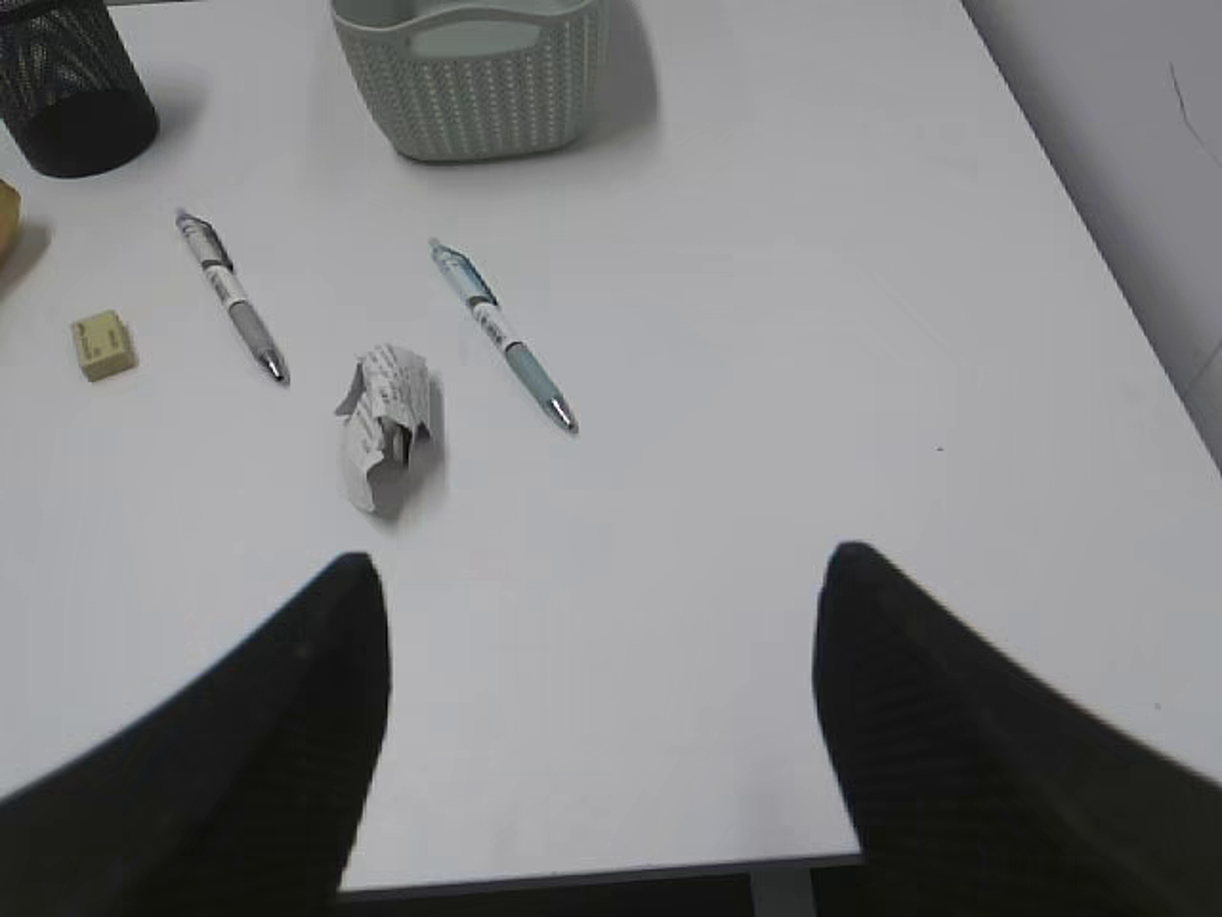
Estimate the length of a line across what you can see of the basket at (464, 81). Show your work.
Real span ≈ 12.7 cm
Opposite edges: (356, 81), (596, 81)
Apparent span = 596 - 356 = 240 px
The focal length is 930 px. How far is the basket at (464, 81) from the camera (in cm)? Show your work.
Depth = focal length * real span / apparent span = 930 * 12.7 / 240 = 49.2 cm
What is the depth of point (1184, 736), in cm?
33.1
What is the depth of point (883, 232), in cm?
49.1
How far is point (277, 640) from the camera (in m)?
0.093
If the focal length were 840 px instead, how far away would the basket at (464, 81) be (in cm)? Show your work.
Depth = focal length * real span / apparent span = 840 * 12.7 / 240 = 44.5 cm
